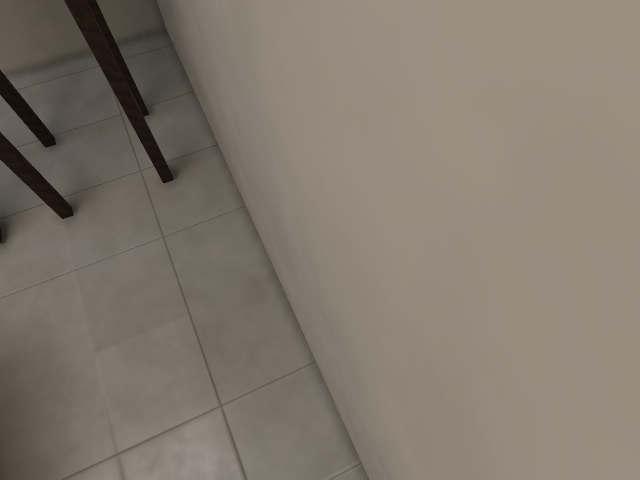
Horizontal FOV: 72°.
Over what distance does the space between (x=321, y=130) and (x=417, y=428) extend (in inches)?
13.26

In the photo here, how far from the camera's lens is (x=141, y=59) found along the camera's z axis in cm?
188.3

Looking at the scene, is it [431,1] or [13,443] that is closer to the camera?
[431,1]

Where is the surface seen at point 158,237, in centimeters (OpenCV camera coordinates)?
(-55.3, -0.9, 150.6)

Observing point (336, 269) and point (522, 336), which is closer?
point (522, 336)

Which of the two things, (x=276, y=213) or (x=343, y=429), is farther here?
(x=343, y=429)

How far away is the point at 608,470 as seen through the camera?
0.641ft

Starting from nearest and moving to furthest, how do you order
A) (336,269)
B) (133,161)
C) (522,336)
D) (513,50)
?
(513,50)
(522,336)
(336,269)
(133,161)

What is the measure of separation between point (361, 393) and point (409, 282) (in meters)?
0.48

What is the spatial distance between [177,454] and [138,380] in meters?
0.24

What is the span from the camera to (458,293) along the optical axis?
0.876 ft

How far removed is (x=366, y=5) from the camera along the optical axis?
23.8 cm

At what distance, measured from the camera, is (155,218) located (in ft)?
5.05

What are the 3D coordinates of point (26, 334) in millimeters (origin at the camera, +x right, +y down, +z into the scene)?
(-902, 290, 1352)

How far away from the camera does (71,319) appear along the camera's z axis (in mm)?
1374

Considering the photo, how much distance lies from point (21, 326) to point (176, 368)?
51.2cm

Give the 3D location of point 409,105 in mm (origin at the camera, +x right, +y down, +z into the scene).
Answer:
(48, -72, 236)

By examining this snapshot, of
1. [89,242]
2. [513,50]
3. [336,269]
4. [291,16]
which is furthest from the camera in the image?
[89,242]

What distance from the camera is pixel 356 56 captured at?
0.898 ft

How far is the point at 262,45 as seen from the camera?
481 mm

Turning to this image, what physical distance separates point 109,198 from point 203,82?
59.0cm

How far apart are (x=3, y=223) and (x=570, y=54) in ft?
5.96

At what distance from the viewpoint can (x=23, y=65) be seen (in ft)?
5.99
